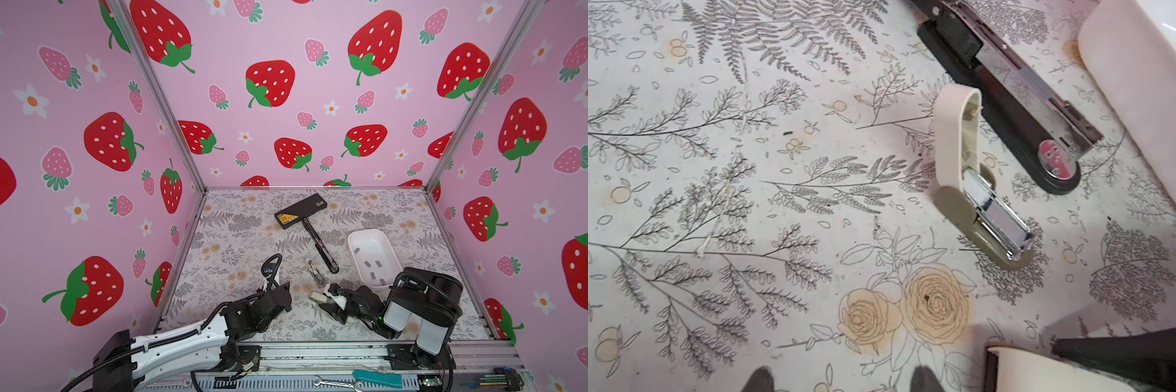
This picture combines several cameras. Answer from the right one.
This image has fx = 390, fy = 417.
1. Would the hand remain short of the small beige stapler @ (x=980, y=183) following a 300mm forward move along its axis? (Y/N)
N.
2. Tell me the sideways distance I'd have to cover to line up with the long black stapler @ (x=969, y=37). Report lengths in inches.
3.6in to the right.
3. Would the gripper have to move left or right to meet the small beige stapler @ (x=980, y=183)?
Right.
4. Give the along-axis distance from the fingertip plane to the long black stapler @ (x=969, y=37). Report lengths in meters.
0.221m.
